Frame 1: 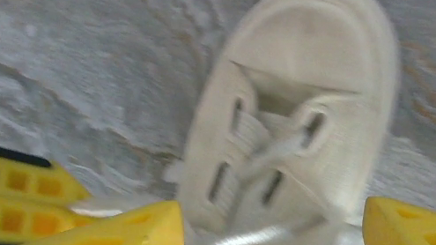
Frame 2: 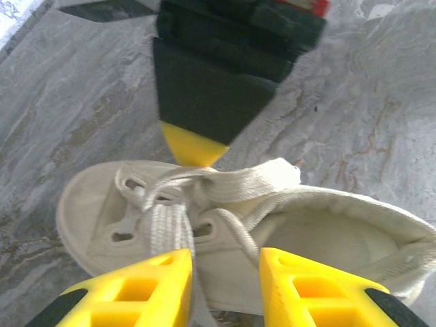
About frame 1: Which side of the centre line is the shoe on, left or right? Right
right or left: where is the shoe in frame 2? Left
